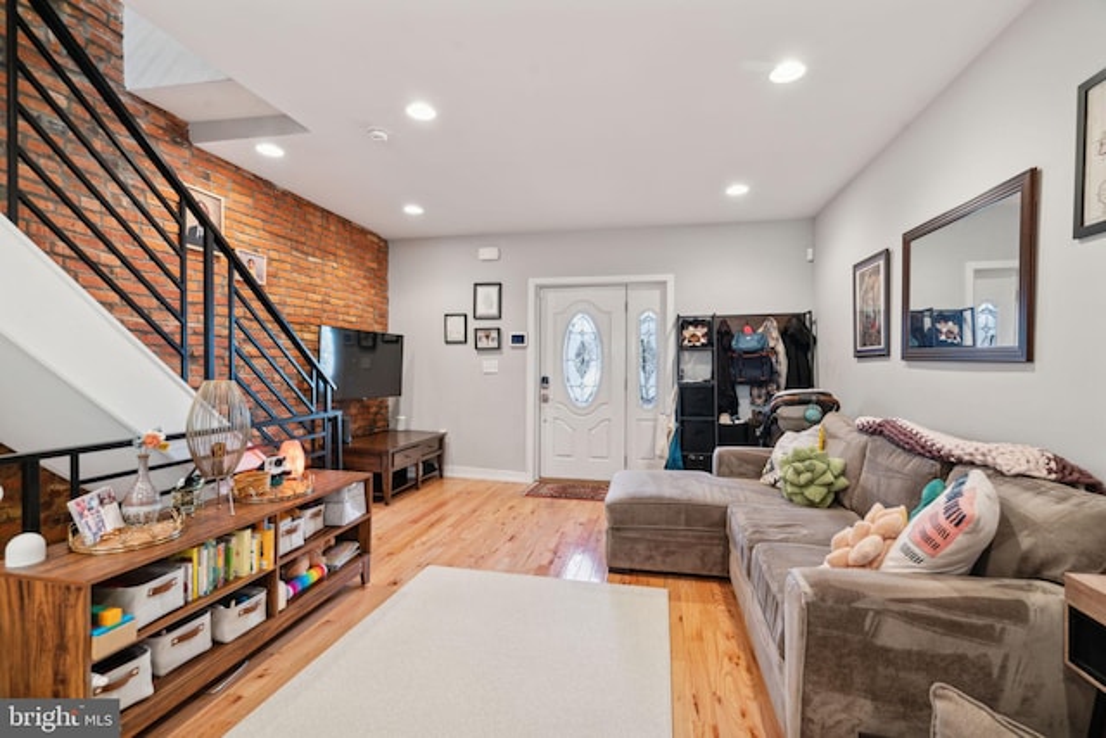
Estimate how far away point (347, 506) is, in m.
2.514
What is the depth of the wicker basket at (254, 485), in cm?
211.1
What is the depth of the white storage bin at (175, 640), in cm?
169.1
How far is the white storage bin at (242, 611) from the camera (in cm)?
190.6
